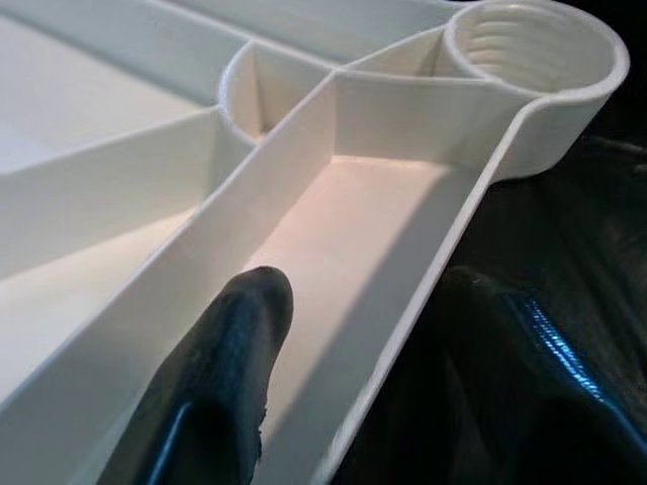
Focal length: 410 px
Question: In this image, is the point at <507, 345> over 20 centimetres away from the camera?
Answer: no

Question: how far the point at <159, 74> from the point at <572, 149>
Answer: 17 centimetres

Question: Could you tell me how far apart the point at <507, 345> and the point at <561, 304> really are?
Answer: 6 centimetres

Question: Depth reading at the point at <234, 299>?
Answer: 7 centimetres

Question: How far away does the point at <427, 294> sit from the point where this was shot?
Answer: 8 centimetres

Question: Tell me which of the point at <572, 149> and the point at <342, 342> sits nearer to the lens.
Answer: the point at <342, 342>

